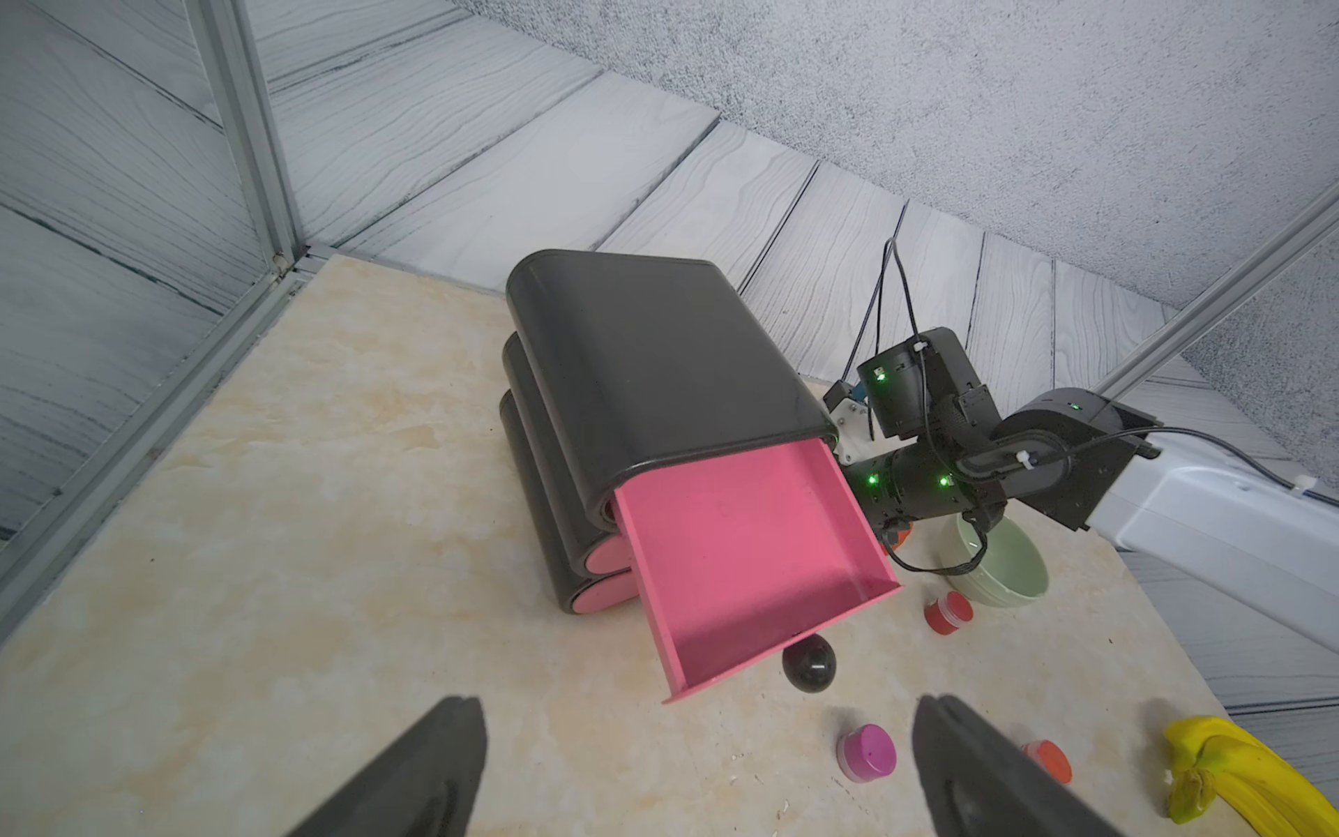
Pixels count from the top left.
(1) Before the grasp: does the magenta can near (867, 754) fit within a 2 cm grip aperture?
Solution: No
